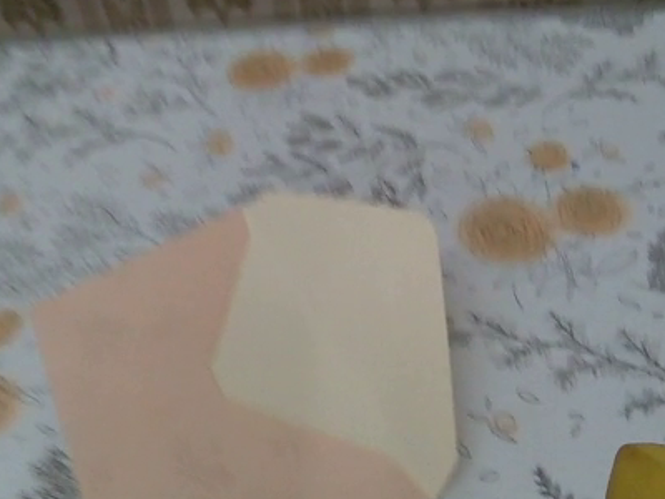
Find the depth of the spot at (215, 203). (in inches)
Around 13 in
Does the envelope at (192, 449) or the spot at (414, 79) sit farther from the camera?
The spot at (414, 79)
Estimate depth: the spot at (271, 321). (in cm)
Around 28 cm
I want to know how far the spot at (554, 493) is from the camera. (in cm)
Around 23 cm
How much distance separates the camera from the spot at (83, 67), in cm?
Around 41 cm
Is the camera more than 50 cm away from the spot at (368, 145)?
No
